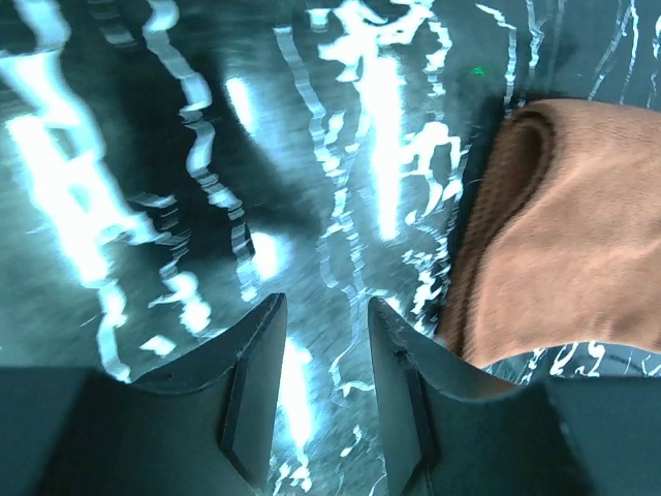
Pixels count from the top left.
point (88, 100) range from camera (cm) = 11.6
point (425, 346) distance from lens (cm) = 9.3
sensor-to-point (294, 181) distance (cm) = 15.4
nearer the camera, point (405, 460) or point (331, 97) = point (405, 460)
